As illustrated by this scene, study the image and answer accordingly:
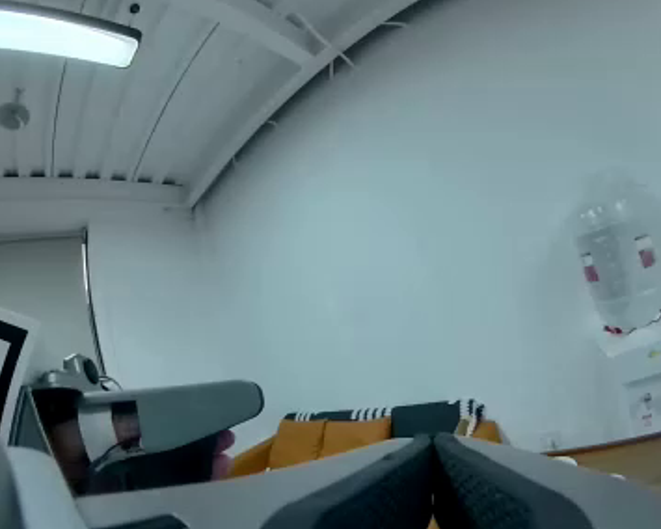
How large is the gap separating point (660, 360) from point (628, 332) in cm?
14.5

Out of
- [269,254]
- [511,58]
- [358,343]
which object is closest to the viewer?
[511,58]

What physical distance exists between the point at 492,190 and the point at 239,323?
2.206 meters

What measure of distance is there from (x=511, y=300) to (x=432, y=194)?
0.617m

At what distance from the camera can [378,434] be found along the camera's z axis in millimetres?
1297

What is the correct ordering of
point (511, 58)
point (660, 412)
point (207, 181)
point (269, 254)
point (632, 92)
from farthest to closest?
1. point (207, 181)
2. point (269, 254)
3. point (511, 58)
4. point (632, 92)
5. point (660, 412)

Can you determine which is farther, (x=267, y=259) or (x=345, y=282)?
(x=267, y=259)

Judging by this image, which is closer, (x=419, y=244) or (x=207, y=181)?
(x=419, y=244)

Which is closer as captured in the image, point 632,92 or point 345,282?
point 632,92

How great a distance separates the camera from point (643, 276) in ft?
1.603

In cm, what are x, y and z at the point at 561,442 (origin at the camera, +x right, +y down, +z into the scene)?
(95.8, 79.2, 79.7)

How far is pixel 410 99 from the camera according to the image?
4.448 ft

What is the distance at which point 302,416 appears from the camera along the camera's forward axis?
76.02 inches

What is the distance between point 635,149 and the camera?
632mm

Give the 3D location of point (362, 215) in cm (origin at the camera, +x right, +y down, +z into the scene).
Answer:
(16.5, -27.0, 155.3)

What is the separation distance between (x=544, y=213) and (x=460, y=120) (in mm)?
597

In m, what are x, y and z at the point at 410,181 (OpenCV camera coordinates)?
(0.375, -0.418, 1.345)

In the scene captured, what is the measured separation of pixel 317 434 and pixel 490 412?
3.538 ft

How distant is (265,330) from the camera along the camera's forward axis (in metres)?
2.211

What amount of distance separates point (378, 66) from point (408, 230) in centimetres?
102.1

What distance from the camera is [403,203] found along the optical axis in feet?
4.503

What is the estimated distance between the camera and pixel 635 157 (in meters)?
0.634

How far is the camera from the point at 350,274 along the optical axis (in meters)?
1.610
